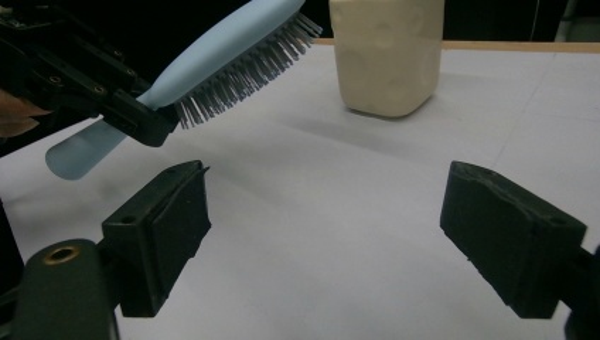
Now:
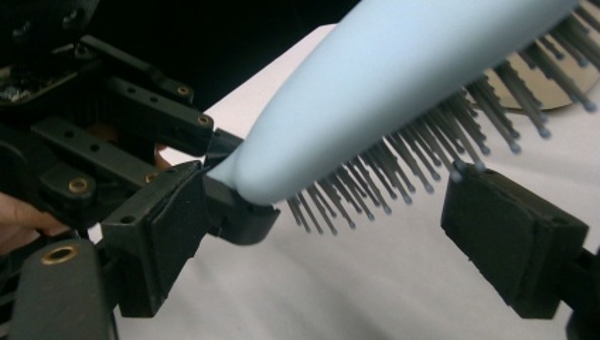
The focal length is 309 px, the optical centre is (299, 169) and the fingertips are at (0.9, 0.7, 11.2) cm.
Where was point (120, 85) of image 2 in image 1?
[77, 39]
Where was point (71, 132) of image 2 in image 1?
[48, 54]
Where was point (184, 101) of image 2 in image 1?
[119, 59]
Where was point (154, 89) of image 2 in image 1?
[99, 47]
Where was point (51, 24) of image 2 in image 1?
out of view
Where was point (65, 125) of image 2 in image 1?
[45, 49]
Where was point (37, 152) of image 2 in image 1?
[32, 55]
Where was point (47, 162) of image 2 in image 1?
[37, 63]
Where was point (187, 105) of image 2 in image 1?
[121, 62]
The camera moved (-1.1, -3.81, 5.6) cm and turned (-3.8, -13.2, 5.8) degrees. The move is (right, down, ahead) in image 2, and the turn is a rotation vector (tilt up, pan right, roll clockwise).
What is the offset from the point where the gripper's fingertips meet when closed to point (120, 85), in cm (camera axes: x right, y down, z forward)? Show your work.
In image 1: (77, 39)
Lens distortion: small
Without the rotation = (77, 39) rotated by (3.8, 13.2, -5.8) degrees = (156, 50)
Shift in x = 156 - 120 = 36 px
Pixels from centre = 156 - 299 = -143 px
Depth = (focal length * move right - pixels from centre * move ahead) / shift = (309 * (-1.1) - (-143) * 5.6) / 36 = (-339.9 - (-800.8)) / 36 = 460.9 / 36 = 12.8 cm
Right of the camera = (x - centre x) * depth / focal length = (120 - 299) * 12.8 / 309 = -7.4 cm
Down from the camera = (y - centre y) * depth / focal length = (85 - 169) * 12.8 / 309 = -3.5 cm
From the fingertips = (right, down, depth) - fingertips = (-7.4, -3.5, 12.8) - (0.9, 0.7, 11.2) = (-8.3, -4.2, 1.6) cm
If I closed now, would that point be between the fingertips? no
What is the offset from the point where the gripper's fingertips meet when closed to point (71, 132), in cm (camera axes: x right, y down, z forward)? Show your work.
In image 1: (48, 54)
Lens distortion: small
Without the rotation = (48, 54) rotated by (3.8, 13.2, -5.8) degrees = (136, 68)
Shift in x = 136 - 71 = 65 px
Pixels from centre = 136 - 299 = -163 px
Depth = (focal length * move right - pixels from centre * move ahead) / shift = (309 * (-1.1) - (-163) * 5.6) / 65 = (-339.9 - (-912.8)) / 65 = 572.9 / 65 = 8.8 cm
Right of the camera = (x - centre x) * depth / focal length = (71 - 299) * 8.8 / 309 = -6.5 cm
Down from the camera = (y - centre y) * depth / focal length = (132 - 169) * 8.8 / 309 = -1.1 cm
From the fingertips = (right, down, depth) - fingertips = (-6.5, -1.1, 8.8) - (0.9, 0.7, 11.2) = (-7.4, -1.8, -2.4) cm
If I closed now, would that point be between the fingertips? no
